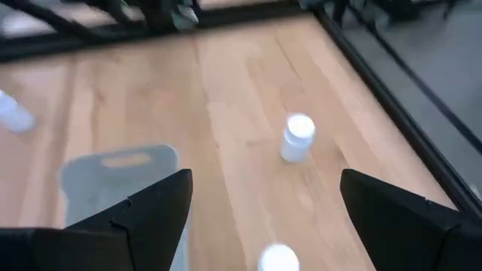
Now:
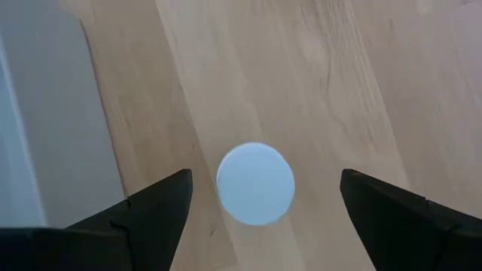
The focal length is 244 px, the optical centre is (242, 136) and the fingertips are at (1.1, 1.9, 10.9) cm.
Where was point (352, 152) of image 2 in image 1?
[336, 263]
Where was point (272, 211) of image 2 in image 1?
out of view
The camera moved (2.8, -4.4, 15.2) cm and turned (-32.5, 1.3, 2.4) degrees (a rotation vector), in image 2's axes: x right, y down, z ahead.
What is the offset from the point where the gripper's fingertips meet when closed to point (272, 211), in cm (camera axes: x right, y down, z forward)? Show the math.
Match in image 1: out of view, so can't triangulate
Estimated depth: about 11.2 cm
Right of the camera = (x - centre x) * depth / focal length = (272 - 242) * 11.2 / 244 = 1.4 cm
Down from the camera = (y - centre y) * depth / focal length = (211 - 136) * 11.2 / 244 = 3.4 cm
Offset = (right, down, depth) - fingertips = (1.4, 3.4, 11.2) - (1.1, 1.9, 10.9) = (0.3, 1.5, 0.3) cm
Between the fingers? maybe
